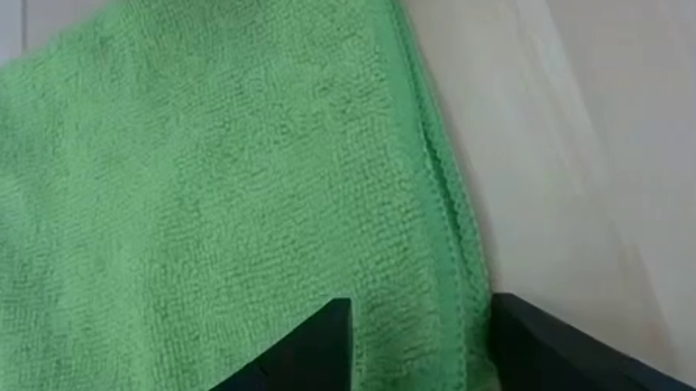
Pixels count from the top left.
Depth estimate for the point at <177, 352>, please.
135 mm
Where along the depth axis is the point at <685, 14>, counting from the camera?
109 mm
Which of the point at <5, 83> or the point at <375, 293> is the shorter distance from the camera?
The point at <375, 293>
